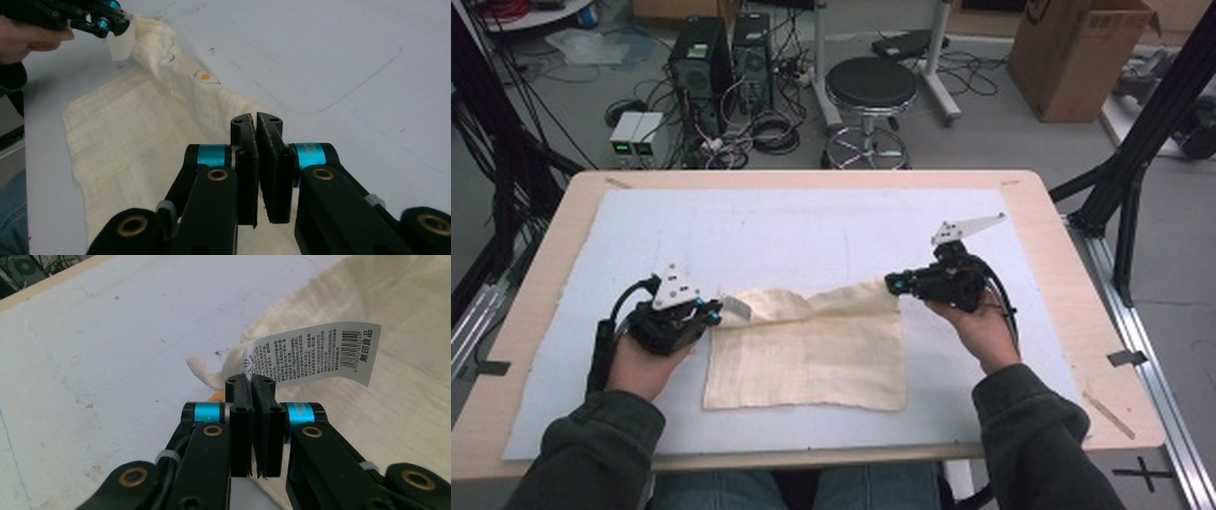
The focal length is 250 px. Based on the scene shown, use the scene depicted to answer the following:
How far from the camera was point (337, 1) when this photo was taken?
0.312 m

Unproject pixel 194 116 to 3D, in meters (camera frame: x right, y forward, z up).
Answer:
(-0.031, 0.247, 0.010)

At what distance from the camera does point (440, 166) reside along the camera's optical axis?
172 mm

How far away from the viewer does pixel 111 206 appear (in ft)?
0.729

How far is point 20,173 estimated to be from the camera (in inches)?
15.08

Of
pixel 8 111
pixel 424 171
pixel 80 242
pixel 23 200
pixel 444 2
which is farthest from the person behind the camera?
pixel 8 111

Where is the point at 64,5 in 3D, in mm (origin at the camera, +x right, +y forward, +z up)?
(-169, 260, 129)

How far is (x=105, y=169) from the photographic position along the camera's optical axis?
0.248m

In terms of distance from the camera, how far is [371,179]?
0.586ft

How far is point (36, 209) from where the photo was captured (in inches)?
9.53

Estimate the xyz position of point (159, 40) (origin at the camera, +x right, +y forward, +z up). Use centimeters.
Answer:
(-7.5, 28.0, 9.8)

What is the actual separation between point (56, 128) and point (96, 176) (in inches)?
4.41

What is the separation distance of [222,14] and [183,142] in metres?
0.221

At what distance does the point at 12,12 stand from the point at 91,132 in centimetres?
14.1

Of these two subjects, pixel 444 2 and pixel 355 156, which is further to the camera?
pixel 444 2

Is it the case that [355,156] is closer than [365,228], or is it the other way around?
[365,228]

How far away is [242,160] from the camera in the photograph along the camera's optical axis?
0.078 meters

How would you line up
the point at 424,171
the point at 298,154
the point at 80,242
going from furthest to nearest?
the point at 80,242 > the point at 424,171 > the point at 298,154

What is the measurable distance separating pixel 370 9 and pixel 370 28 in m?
0.038

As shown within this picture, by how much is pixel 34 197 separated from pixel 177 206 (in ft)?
0.854

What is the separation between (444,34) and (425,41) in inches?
0.73

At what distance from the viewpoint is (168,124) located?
0.262 metres

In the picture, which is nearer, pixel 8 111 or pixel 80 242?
pixel 80 242
